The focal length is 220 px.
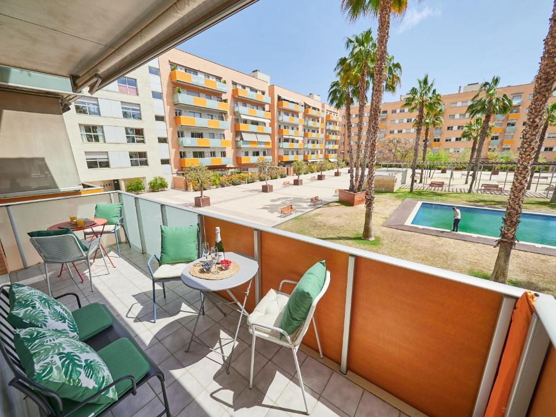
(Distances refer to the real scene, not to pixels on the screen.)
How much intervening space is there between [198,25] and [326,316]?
12.2ft

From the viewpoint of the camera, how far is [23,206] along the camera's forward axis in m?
5.00

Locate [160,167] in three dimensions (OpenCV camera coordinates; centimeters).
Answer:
(-1242, -433, 2339)

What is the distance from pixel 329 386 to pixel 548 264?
34.4 feet

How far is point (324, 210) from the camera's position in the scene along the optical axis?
1487 centimetres

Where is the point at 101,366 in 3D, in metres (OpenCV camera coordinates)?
(-1.34, 1.20, 1.68)

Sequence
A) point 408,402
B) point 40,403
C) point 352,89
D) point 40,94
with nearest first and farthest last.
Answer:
1. point 40,403
2. point 408,402
3. point 40,94
4. point 352,89

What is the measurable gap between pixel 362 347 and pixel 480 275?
7.15 meters

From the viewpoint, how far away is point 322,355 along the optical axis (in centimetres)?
290

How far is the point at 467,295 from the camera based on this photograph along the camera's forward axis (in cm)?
183

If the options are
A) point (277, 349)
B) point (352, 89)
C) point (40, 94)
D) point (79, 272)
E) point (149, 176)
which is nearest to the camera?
point (277, 349)

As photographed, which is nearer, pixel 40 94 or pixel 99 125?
pixel 40 94

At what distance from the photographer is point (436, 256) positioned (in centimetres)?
845

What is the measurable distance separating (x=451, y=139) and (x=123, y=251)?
56.6 metres

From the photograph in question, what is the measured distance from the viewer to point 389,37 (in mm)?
8273

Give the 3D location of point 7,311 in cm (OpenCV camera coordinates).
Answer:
(-286, 109, 234)

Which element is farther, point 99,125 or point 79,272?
point 99,125

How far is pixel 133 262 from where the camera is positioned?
5418 millimetres

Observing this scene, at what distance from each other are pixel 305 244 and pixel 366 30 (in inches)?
617

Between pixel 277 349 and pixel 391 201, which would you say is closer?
pixel 277 349

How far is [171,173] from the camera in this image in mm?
24781

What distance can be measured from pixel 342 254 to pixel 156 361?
8.84 feet

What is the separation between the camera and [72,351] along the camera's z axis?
1.49 metres
